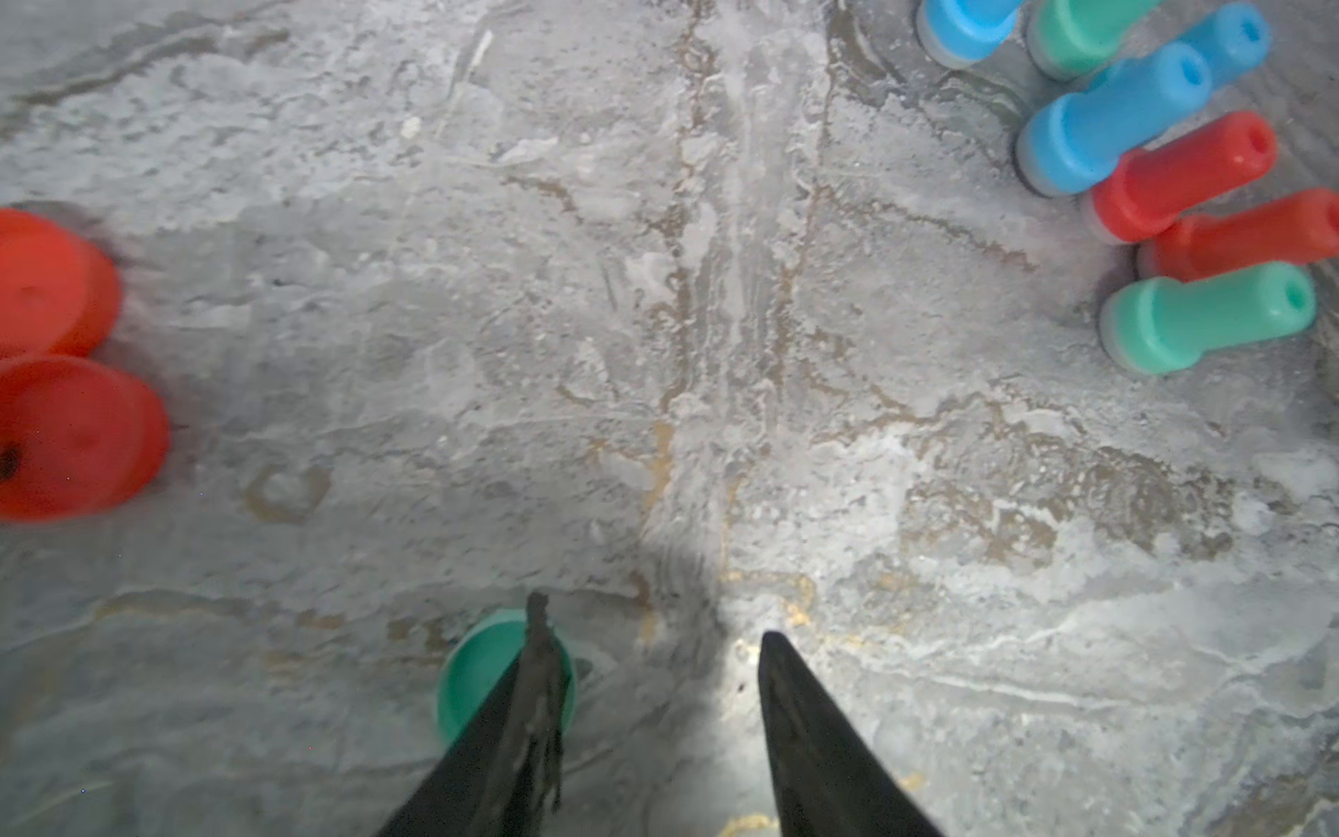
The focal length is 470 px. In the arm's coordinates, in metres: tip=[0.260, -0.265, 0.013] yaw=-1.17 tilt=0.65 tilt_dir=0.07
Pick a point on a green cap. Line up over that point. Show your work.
Green cap: at (470, 689)
Where the gripper would land: (654, 650)
Error right in the picture ≈ -0.036 m
Error up in the picture ≈ -0.003 m
Picture right, in the arm's axes = (cos(yaw), sin(yaw)) = (cos(-1.17), sin(-1.17)) = (0.390, -0.921)
Picture up, in the arm's axes = (-sin(yaw), cos(yaw)) = (0.921, 0.390)
Move = error right × picture right + error up × picture up = -0.036 × (0.390, -0.921) + (-0.003) × (0.921, 0.390) = (-0.017, 0.032) m
Goal = tip + move = (0.260, -0.265) + (-0.017, 0.032) = (0.243, -0.233) m
Length of the move = √((-0.017)² + 0.032²) = 0.036 m
Lined up already (within 0.02 m)? 0.036 ≥ 0.02, so no
